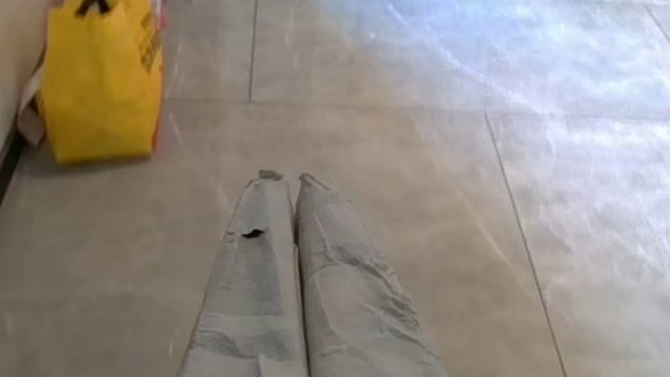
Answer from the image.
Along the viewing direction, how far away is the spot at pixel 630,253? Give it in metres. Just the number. 1.15
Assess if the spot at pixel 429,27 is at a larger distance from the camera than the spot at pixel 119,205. yes
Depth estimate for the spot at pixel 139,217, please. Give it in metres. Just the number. 1.08
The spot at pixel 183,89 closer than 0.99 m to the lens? no
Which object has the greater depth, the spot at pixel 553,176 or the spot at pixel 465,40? spot at pixel 465,40
